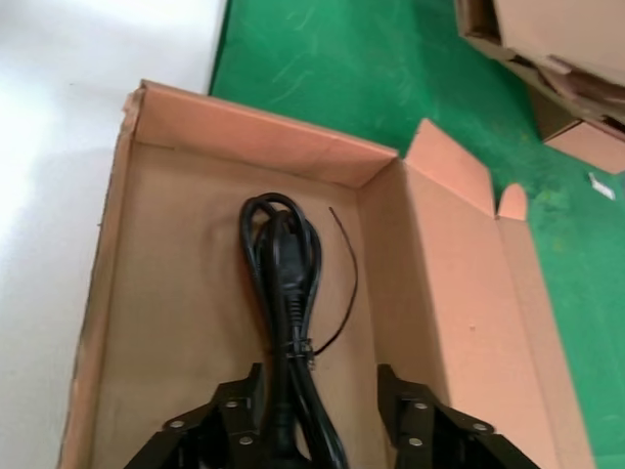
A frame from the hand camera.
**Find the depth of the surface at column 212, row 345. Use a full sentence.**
Seen from the camera, the surface at column 212, row 345 lies at a depth of 0.231 metres.

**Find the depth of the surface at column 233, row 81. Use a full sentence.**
Seen from the camera, the surface at column 233, row 81 lies at a depth of 0.312 metres.

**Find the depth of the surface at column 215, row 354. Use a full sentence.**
Seen from the camera, the surface at column 215, row 354 lies at a depth of 0.230 metres.

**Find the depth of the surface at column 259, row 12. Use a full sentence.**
Seen from the camera, the surface at column 259, row 12 lies at a depth of 0.355 metres.

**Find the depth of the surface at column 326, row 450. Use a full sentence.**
Seen from the camera, the surface at column 326, row 450 lies at a depth of 0.198 metres.

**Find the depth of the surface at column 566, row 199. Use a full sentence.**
Seen from the camera, the surface at column 566, row 199 lies at a depth of 0.505 metres.

